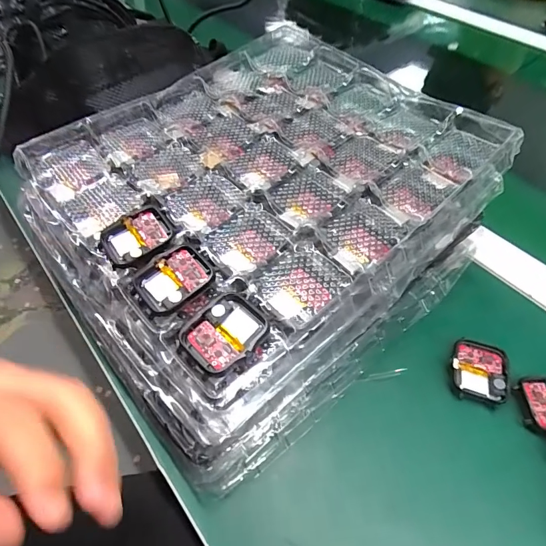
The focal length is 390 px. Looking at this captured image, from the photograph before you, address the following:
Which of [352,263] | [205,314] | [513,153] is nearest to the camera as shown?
[205,314]

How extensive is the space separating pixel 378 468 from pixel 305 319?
0.118 metres

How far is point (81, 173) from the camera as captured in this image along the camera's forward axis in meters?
0.305

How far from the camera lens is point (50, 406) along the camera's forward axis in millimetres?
172

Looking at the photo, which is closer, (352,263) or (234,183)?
(352,263)

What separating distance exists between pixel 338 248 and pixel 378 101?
174 millimetres

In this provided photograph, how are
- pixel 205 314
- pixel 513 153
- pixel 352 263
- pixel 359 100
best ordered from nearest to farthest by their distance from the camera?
1. pixel 205 314
2. pixel 352 263
3. pixel 513 153
4. pixel 359 100

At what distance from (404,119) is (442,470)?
27.7cm

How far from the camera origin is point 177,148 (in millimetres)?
320

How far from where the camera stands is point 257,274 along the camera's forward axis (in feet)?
0.787

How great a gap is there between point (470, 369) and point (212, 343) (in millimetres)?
190

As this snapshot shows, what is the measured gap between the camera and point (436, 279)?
304mm

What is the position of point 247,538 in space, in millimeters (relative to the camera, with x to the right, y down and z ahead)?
(-15, 159, 231)

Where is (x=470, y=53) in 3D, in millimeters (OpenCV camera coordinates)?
(511, -566, 995)

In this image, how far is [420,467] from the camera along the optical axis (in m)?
0.257

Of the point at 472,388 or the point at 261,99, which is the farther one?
the point at 261,99

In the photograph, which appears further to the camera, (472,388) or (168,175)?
(168,175)

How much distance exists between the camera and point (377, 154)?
12.05 inches

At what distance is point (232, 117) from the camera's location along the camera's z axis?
33.2cm

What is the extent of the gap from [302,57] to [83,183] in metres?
0.239

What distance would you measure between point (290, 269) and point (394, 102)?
0.197 m

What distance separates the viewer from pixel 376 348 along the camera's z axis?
0.280 metres

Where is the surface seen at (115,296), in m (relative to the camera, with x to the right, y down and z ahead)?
(-0.100, 0.015, 0.245)
